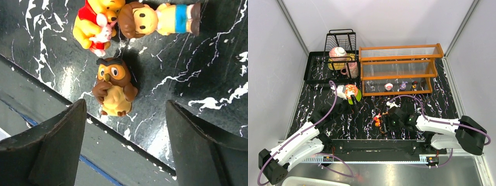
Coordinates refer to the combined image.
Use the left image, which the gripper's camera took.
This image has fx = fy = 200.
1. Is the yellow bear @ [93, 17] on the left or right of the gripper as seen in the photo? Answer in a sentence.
To bring the tool in line with the yellow bear @ [93, 17], nudge it left.
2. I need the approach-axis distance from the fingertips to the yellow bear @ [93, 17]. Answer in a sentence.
Moving straight along its axis, the tool tip reaches the level of the yellow bear @ [93, 17] after 34 millimetres.
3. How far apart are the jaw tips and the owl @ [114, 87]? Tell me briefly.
Distance from the fingertips to the owl @ [114, 87]: 15 millimetres.
